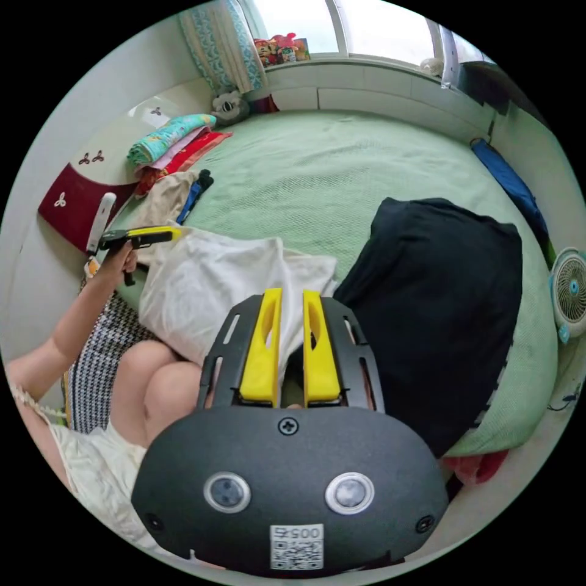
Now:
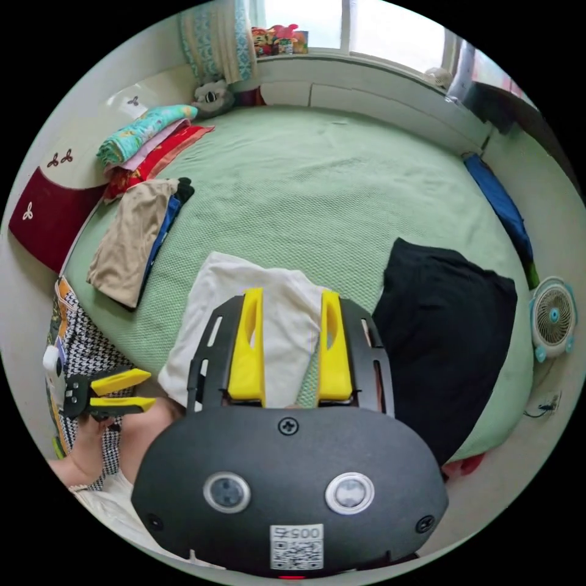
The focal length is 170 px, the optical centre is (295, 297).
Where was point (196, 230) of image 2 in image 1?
[212, 208]
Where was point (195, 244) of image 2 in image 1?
[211, 218]
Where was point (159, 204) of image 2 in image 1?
[183, 188]
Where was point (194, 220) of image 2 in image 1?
[212, 201]
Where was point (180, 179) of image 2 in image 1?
[202, 171]
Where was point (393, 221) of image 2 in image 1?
[385, 188]
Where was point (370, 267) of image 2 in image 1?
[359, 221]
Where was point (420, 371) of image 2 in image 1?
[407, 299]
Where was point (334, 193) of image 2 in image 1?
[330, 171]
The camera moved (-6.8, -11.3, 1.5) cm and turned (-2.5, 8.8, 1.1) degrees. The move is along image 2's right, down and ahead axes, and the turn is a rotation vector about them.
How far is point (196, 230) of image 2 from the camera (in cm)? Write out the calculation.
Same point in image 1: (212, 208)
Lens distortion: too large to triangulate
Estimated depth ≈ 37.0 cm
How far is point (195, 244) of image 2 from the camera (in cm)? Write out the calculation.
Same point in image 1: (211, 218)
Lens distortion: too large to triangulate
Estimated depth ≈ 35.8 cm
